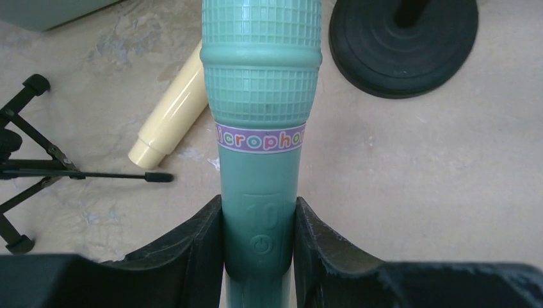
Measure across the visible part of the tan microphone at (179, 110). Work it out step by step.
Real size ≈ 3.1 cm
Opposite edges: (161, 98), (194, 120)
Size in pixels = √((194 − 161)² + (120 − 98)²) = 40 px
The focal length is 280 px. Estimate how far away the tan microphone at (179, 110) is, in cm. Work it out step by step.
Depth = focal length × real size / size in pixels = 280 × 3.1 / 40 = 21.7 cm
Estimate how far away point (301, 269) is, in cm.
9.4
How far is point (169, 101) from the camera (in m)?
0.220
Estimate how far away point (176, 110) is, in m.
0.221
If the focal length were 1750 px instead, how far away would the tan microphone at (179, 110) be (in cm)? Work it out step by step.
Depth = focal length × real size / size in pixels = 1750 × 3.1 / 40 = 135.6 cm
